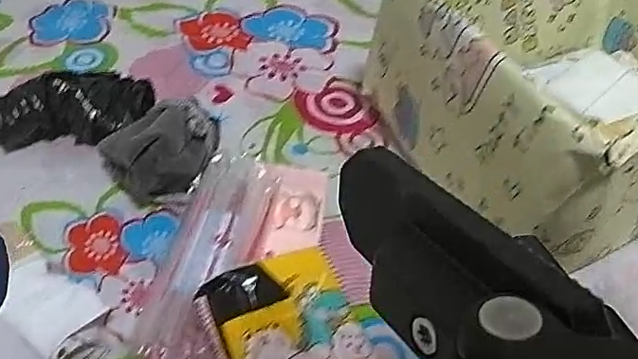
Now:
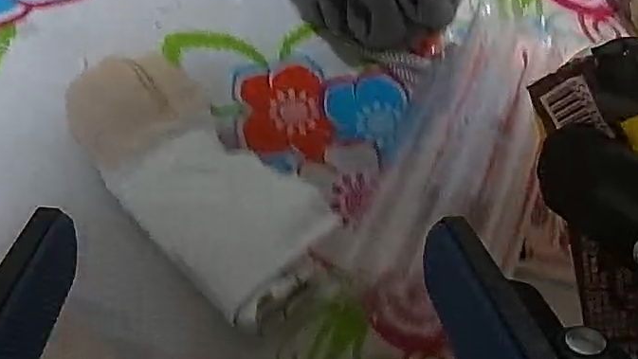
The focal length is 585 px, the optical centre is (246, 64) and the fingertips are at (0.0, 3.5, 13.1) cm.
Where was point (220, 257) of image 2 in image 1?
[49, 335]
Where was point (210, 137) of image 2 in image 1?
[40, 267]
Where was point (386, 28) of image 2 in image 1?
[145, 183]
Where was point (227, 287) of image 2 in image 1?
[50, 350]
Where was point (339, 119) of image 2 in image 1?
[131, 246]
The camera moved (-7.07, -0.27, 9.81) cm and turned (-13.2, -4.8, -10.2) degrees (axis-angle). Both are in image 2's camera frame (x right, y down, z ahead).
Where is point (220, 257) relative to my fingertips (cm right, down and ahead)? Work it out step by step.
In image 1: (49, 335)
Lens distortion: too large to triangulate
Estimated depth: about 13.0 cm
Right of the camera: about -0.6 cm
Down from the camera: about 4.5 cm
Offset = (right, down, depth) - fingertips = (-0.6, 4.5, 13.0) - (0.0, 3.5, 13.1) = (-0.6, 1.0, -0.1) cm
Between the fingers? yes
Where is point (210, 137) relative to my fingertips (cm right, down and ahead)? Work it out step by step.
In image 1: (40, 267)
Lens distortion: too large to triangulate
Estimated depth: about 15.9 cm
Right of the camera = (x - centre x) * depth / focal length = (210 - 246) * 15.9 / 585 = -1.0 cm
Down from the camera = (y - centre y) * depth / focal length = (137 - 64) * 15.9 / 585 = 2.0 cm
Offset = (right, down, depth) - fingertips = (-1.0, 2.0, 15.9) - (0.0, 3.5, 13.1) = (-1.0, -1.5, 2.8) cm
Between the fingers? no
